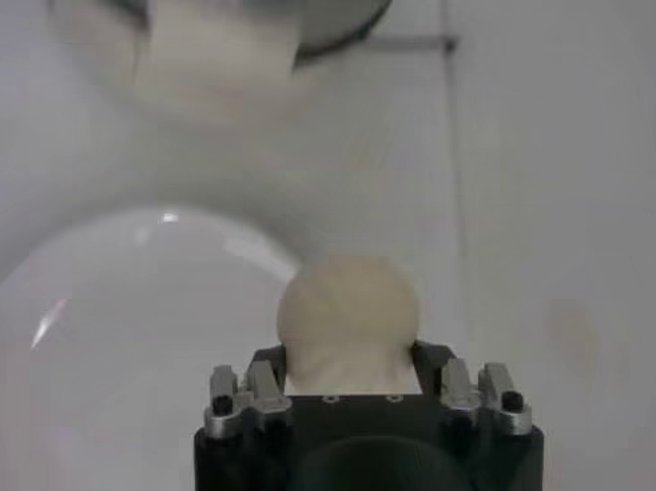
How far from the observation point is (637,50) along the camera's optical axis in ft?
1.271

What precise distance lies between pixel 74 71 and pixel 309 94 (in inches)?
8.94

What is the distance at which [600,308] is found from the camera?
41.1 centimetres

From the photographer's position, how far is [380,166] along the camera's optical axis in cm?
51.5

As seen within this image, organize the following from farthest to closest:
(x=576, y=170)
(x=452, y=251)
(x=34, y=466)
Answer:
(x=452, y=251) > (x=576, y=170) > (x=34, y=466)

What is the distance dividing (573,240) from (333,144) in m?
0.269

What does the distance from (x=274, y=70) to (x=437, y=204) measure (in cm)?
33.0

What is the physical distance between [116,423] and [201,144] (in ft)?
0.868

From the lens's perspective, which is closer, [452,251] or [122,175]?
[122,175]

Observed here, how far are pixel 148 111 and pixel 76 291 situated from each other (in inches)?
6.99

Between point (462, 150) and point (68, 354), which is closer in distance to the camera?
point (68, 354)

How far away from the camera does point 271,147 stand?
1.522 feet

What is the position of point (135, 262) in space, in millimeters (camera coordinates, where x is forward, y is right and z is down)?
(385, -168, 15)

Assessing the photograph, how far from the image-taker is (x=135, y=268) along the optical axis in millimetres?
386

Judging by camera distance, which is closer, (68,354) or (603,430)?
(68,354)

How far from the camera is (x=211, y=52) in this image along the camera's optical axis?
9.67 inches

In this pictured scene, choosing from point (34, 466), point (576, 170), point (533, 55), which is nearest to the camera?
point (34, 466)

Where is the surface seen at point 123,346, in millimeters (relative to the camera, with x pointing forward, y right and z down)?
(380, -178, 88)

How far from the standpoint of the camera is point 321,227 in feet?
1.563

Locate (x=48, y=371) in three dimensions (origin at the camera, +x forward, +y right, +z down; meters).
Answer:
(0.355, -0.227, 0.103)

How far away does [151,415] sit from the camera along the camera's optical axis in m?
0.383

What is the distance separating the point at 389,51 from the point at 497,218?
0.241 meters

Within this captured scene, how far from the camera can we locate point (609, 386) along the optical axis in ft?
1.322
